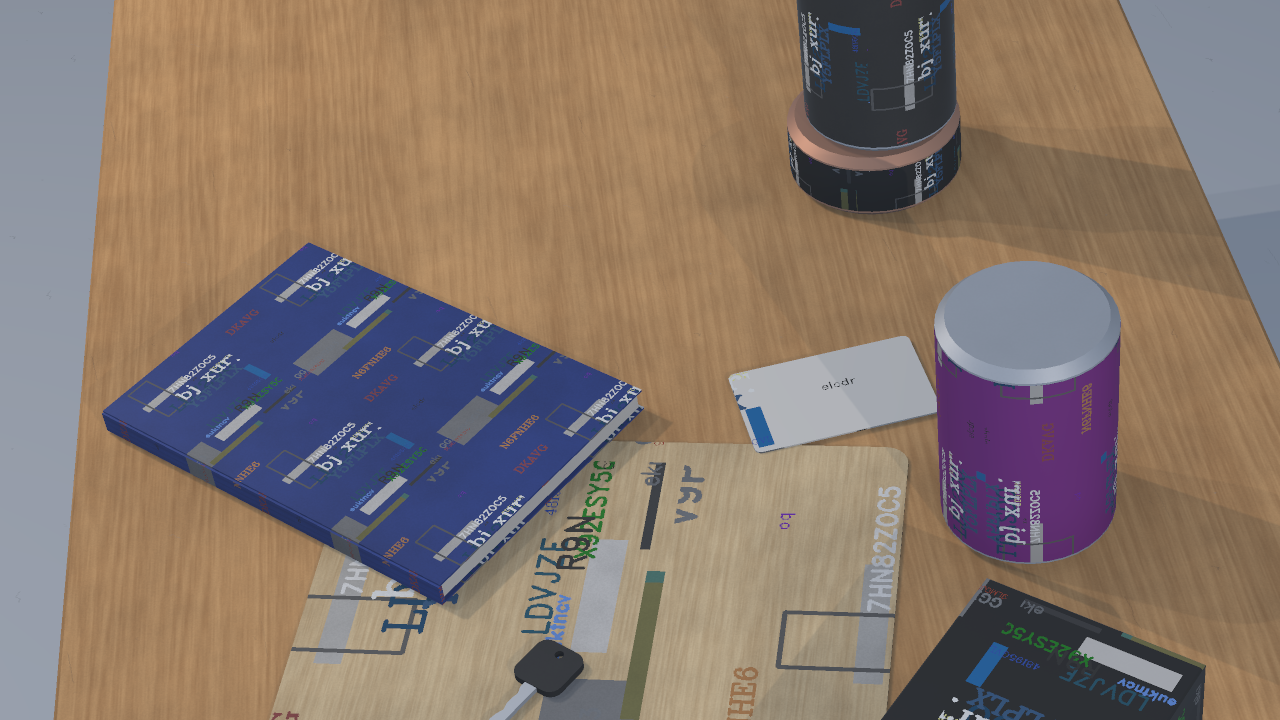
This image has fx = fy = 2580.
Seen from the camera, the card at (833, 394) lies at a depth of 1.17m.
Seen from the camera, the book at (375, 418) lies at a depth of 1.17m.
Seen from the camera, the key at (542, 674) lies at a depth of 1.06m.
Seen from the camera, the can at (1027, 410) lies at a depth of 1.02m.
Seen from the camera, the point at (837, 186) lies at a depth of 1.25m.
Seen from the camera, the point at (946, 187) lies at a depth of 1.27m.
